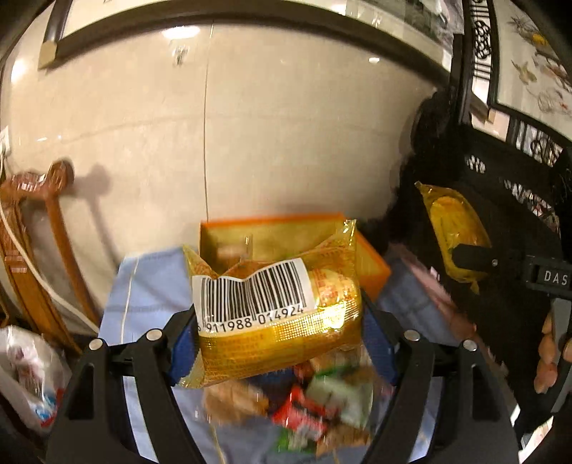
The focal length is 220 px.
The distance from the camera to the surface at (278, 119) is 15.8 inches.
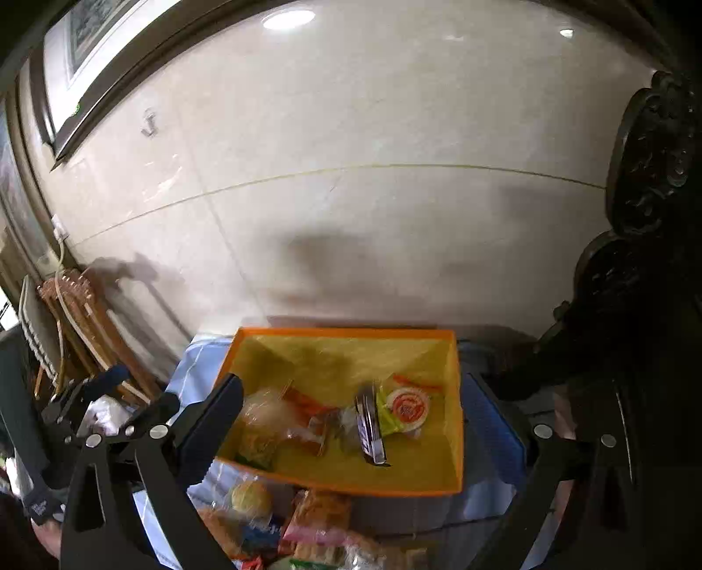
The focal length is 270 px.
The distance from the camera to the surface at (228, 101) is 8.6 inches.
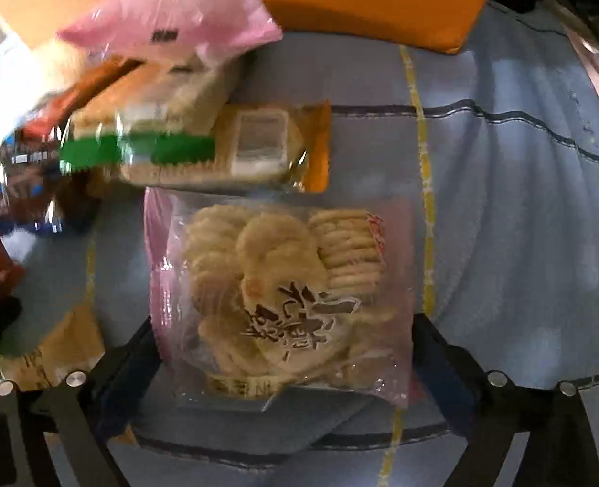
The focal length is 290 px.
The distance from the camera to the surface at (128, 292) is 4.4 inches.
